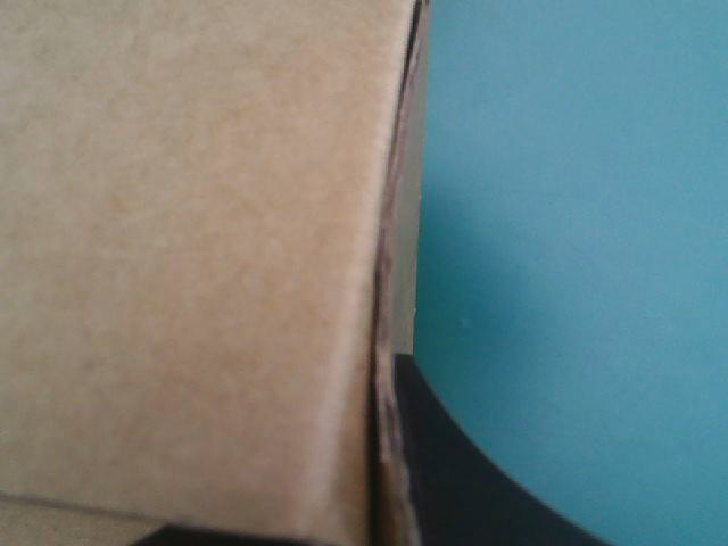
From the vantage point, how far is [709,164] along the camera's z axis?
25.7 centimetres

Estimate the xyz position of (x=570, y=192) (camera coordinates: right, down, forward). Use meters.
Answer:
(0.098, -0.025, 0.266)

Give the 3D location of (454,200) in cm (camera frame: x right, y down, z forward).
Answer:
(4.5, -2.3, 27.6)

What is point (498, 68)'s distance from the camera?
0.275 metres

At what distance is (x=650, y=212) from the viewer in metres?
0.260

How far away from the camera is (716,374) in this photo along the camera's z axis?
0.253 metres

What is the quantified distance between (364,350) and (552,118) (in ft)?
0.744

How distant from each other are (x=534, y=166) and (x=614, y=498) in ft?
0.514

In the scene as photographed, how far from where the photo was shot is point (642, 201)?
261 millimetres

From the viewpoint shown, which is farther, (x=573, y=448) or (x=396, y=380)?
(x=573, y=448)

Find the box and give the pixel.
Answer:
(192, 250)

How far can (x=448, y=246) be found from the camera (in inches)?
10.84

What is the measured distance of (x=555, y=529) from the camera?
6.2 cm

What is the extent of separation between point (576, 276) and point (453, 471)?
208 mm

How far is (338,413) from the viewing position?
0.066m

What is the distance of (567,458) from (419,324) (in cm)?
9.0
